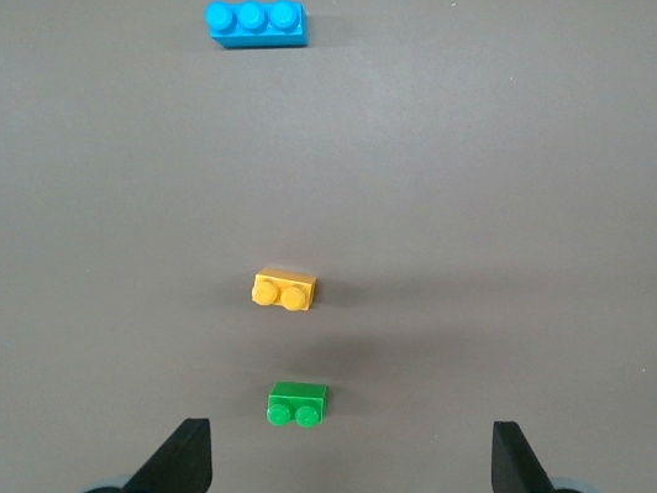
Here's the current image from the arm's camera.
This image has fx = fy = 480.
With the yellow block at pixel <285, 292> and the blue brick at pixel <256, 21> compared, the object at the greater distance from the fingertips is the blue brick.
The sideways direction that takes the gripper toward the green brick at pixel <297, 403> is left.
the on-screen vertical direction for getting the blue brick at pixel <256, 21> to the green brick at pixel <297, 403> is down
